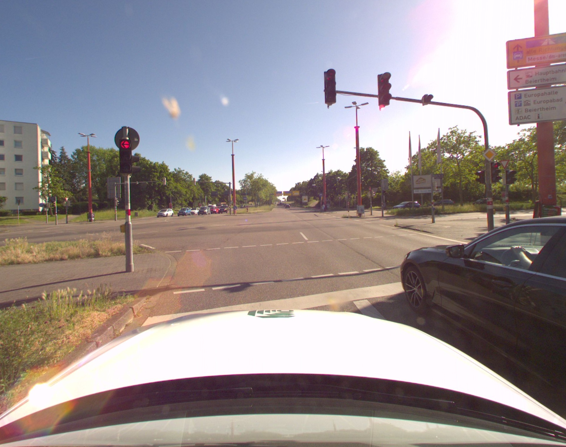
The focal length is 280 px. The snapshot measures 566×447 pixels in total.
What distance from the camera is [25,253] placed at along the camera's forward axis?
348 inches

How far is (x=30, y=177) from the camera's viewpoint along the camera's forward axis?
5291 cm

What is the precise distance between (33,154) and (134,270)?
221ft

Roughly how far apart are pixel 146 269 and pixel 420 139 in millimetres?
38766

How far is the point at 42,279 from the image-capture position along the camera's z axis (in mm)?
6040

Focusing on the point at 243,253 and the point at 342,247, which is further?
the point at 342,247

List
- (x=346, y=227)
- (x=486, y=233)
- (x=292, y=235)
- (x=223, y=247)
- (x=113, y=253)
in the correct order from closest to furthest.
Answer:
1. (x=486, y=233)
2. (x=113, y=253)
3. (x=223, y=247)
4. (x=292, y=235)
5. (x=346, y=227)

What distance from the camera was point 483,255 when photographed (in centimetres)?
312

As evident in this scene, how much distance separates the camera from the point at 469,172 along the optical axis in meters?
37.2

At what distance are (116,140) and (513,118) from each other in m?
12.6

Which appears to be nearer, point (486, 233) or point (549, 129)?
point (486, 233)

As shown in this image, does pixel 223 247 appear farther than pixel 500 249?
Yes

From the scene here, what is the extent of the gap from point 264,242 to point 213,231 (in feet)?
20.2

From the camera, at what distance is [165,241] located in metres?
12.5

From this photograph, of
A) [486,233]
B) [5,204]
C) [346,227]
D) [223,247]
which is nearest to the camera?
[486,233]

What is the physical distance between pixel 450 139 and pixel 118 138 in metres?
42.0

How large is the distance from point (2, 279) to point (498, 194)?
95465mm

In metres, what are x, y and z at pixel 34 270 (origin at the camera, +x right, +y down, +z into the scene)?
(-6.48, 1.21, 7.05)

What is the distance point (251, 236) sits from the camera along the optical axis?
13.9m

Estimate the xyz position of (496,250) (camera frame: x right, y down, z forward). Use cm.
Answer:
(210, 25, 294)

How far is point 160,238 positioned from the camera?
13733 mm

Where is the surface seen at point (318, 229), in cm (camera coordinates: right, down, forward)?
(203, 34, 1698)

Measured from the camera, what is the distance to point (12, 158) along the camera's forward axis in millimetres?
51266
